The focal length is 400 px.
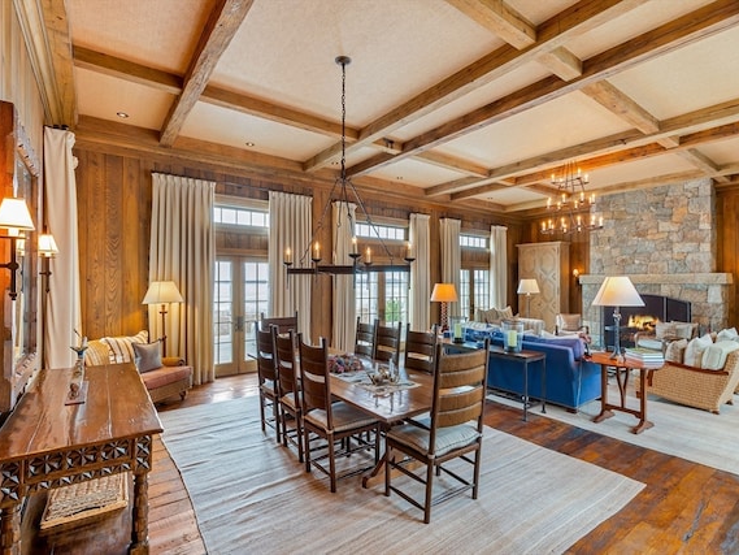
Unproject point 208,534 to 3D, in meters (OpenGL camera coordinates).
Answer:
(-0.98, -1.57, -2.46)

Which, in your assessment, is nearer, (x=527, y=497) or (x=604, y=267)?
(x=527, y=497)

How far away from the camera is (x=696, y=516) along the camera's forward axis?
2.52 m

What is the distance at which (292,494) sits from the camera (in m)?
2.89

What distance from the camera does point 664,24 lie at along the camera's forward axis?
2.77 metres

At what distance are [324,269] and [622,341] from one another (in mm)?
7361

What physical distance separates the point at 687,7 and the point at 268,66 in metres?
3.20

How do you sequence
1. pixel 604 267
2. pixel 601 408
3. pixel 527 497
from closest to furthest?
pixel 527 497 < pixel 601 408 < pixel 604 267

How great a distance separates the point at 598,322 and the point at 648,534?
23.4ft

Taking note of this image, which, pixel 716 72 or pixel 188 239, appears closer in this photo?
pixel 716 72

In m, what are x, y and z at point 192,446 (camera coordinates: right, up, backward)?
(-1.62, -1.56, -3.74)

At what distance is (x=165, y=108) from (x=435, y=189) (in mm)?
5034

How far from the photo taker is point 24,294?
2610mm

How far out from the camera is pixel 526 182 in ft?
24.1

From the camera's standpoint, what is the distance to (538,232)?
10.6 metres

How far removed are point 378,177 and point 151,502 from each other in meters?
6.03

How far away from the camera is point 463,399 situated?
8.35 feet

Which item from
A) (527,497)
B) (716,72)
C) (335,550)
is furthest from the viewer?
(716,72)

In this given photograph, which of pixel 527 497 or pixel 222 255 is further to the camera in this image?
pixel 222 255

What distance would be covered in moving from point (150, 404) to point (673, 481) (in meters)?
3.75

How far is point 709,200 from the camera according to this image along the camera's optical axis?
700 cm

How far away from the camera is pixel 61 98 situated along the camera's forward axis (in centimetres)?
402

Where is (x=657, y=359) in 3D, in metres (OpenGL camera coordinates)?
(3.02, -0.86, -4.02)
